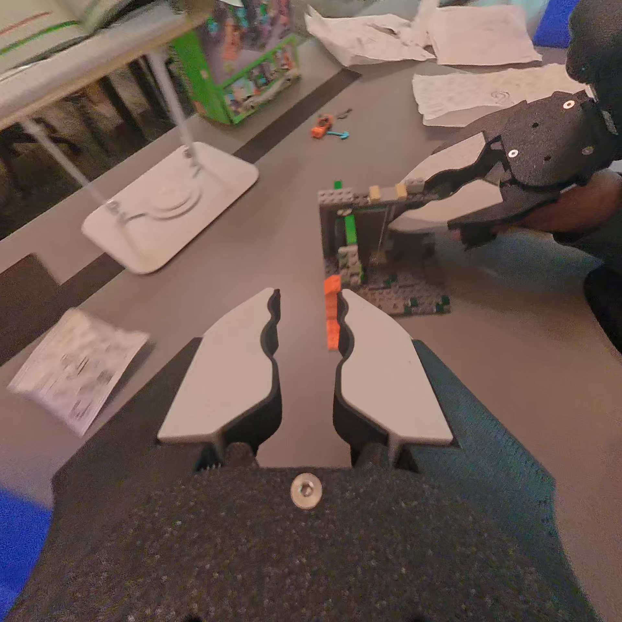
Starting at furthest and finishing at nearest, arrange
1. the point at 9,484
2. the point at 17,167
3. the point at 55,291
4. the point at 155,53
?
1. the point at 17,167
2. the point at 55,291
3. the point at 155,53
4. the point at 9,484

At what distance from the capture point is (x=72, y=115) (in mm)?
1899

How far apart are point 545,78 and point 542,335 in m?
0.451

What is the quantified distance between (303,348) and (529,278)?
253mm

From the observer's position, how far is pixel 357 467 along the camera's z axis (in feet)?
0.178

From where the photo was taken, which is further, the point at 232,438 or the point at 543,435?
the point at 543,435

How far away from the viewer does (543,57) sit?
477mm

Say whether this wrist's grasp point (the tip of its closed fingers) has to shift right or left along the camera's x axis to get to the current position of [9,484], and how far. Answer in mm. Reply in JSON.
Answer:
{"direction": "left", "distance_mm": 274}

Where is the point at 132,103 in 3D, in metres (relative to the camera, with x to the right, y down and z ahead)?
(-1.266, -1.475, 1.855)

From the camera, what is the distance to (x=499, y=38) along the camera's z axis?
0.507m

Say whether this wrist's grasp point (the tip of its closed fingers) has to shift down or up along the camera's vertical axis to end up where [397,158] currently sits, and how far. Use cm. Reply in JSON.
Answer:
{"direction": "up", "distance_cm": 21.2}

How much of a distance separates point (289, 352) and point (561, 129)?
28.1 centimetres

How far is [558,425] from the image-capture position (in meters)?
0.220

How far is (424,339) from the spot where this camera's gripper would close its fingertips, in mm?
170

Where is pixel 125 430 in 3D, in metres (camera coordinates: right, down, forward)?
(-0.044, 0.029, 0.062)

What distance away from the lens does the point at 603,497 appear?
198 millimetres

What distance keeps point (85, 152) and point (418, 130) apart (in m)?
2.174

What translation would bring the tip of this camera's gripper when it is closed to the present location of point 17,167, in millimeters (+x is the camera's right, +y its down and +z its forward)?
(-1843, -890, 1494)

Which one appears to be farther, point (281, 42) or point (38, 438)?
point (281, 42)

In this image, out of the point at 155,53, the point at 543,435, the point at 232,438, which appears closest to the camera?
the point at 232,438

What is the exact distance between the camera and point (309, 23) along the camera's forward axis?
551mm

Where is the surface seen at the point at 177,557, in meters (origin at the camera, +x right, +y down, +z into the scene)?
(-0.021, 0.038, 0.041)

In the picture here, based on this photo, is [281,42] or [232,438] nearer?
[232,438]

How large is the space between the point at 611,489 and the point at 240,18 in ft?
2.200

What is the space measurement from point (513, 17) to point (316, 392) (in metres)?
0.848

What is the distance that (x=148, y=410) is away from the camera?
67 millimetres

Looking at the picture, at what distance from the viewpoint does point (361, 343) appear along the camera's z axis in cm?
9.1
